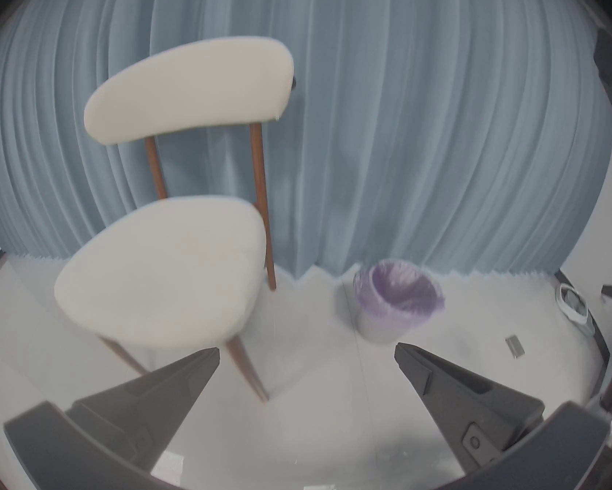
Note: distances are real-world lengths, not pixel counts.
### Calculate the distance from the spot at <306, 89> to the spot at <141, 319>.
528 millimetres

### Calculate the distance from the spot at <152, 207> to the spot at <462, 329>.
1156 millimetres

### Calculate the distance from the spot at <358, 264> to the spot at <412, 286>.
358 millimetres

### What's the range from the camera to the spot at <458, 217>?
694 millimetres

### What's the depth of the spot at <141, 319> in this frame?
163 millimetres

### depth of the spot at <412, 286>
578 millimetres

